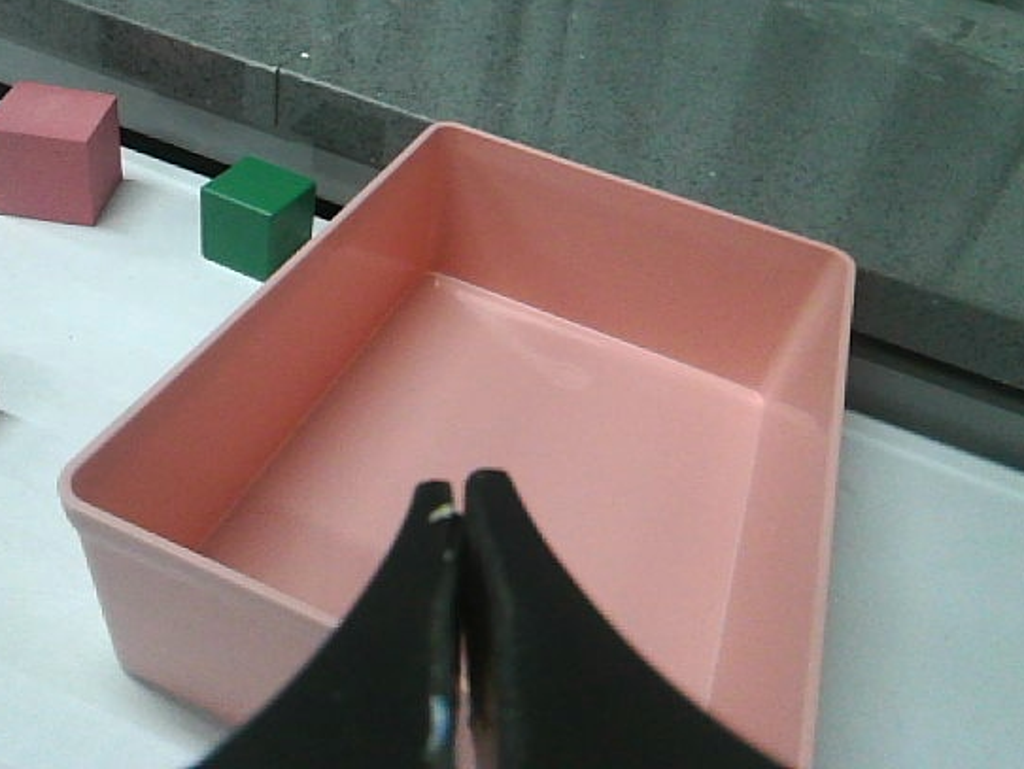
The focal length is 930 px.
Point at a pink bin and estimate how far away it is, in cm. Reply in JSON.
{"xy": [577, 329], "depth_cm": 56.2}
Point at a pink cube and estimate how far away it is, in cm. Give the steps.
Location: (51, 136)
Endpoints: (40, 219), (59, 88)
Size in the image = sqrt((59 - 40)**2 + (219 - 88)**2) = 132 px
Physical size ~ 8.2 cm
Depth = focal length * physical size / size in the image = 930 * 8.2 / 132 = 57.8 cm
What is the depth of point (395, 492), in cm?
43.7
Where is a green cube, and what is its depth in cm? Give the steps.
Location: (257, 210)
Endpoints: (233, 269), (274, 165)
Size in the image = sqrt((274 - 233)**2 + (269 - 165)**2) = 112 px
Physical size ~ 6.8 cm
Depth = focal length * physical size / size in the image = 930 * 6.8 / 112 = 56.5 cm
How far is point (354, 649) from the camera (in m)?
0.076
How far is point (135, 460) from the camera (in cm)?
32.9
